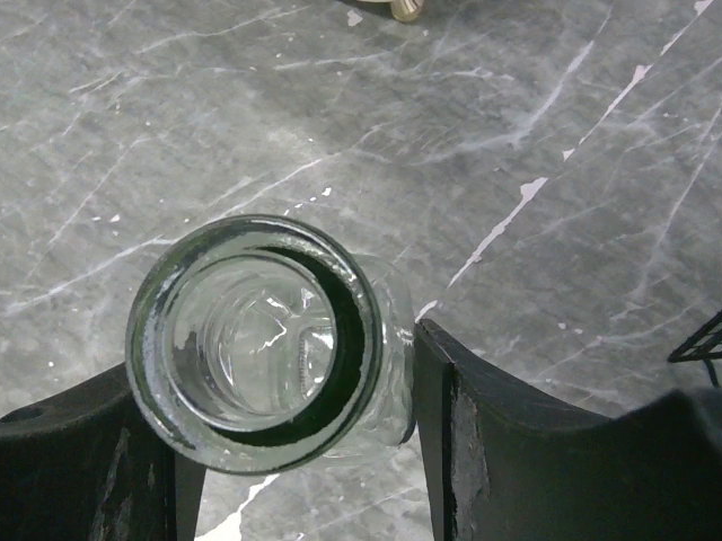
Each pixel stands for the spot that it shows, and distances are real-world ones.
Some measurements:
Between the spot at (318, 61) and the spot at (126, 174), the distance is 15.6 cm.
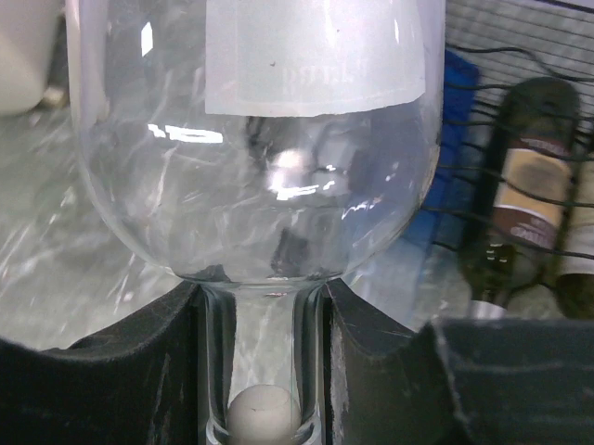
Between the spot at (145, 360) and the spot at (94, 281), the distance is 40.4 cm.
